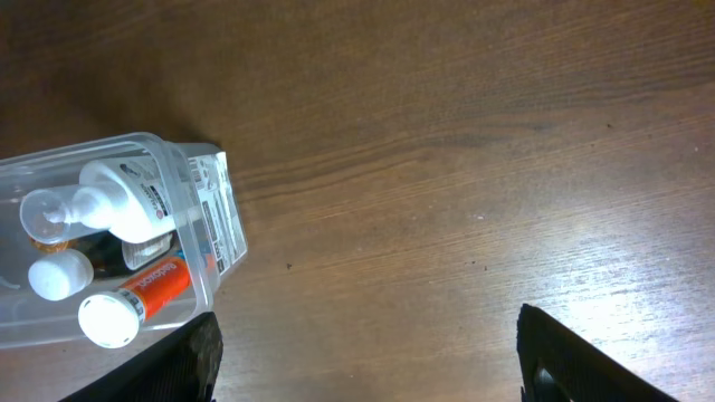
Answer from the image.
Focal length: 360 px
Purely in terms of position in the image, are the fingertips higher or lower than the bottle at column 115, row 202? lower
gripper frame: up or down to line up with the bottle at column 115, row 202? down
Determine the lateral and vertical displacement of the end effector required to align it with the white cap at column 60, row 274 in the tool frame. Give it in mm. 190 to the left; 69 down
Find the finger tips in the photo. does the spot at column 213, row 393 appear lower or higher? lower
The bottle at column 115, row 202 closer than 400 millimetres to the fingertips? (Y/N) Y
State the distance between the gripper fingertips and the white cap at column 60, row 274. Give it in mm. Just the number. 233
